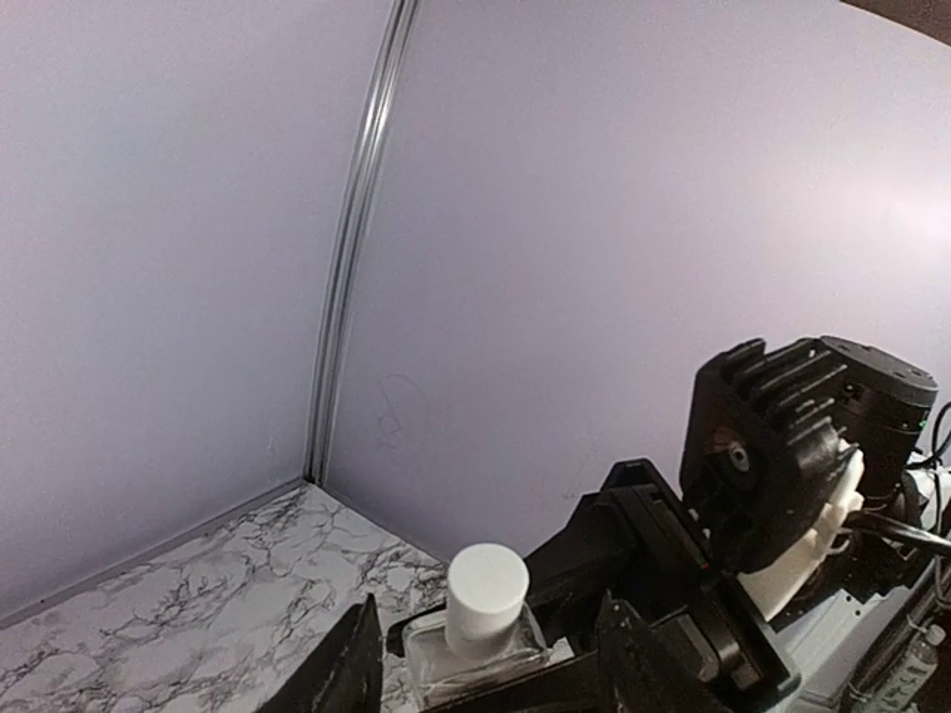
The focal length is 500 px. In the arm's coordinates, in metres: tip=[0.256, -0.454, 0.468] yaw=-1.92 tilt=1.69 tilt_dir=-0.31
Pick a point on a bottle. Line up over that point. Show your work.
Bottle: at (477, 645)
Going straight down, the gripper lands at: (490, 627)
Error right in the picture ≈ 0.001 m
Error up in the picture ≈ 0.004 m
Picture right, in the arm's axes = (cos(yaw), sin(yaw)) = (cos(-1.92), sin(-1.92)) = (-0.342, -0.940)
Picture up, in the arm's axes = (-sin(yaw), cos(yaw)) = (0.940, -0.342)
Move = error right · picture right + error up · picture up = 0.001 · (-0.342, -0.940) + 0.004 · (0.940, -0.342) = (0.003, -0.002) m
New position = tip + move = (0.256, -0.454) + (0.003, -0.002) = (0.259, -0.456) m
Length of the move = √(0.003² + (-0.002)²) = 0.004 m
Already lined up (within 0.02 m)? 0.004 < 0.02, so yes
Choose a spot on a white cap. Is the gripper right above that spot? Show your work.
White cap: at (486, 578)
Going straight down, the gripper lands at: (490, 627)
Error right in the picture ≈ -0.003 m
Error up in the picture ≈ 0.003 m
Picture right, in the arm's axes = (cos(yaw), sin(yaw)) = (cos(-1.92), sin(-1.92)) = (-0.342, -0.940)
Picture up, in the arm's axes = (-sin(yaw), cos(yaw)) = (0.940, -0.342)
Move = error right · picture right + error up · picture up = -0.003 · (-0.342, -0.940) + 0.003 · (0.940, -0.342) = (0.004, 0.002) m
New position = tip + move = (0.256, -0.454) + (0.004, 0.002) = (0.260, -0.452) m
Length of the move = √(0.004² + 0.002²) = 0.004 m
Lined up (within 0.02 m)? 0.004 < 0.02, so yes
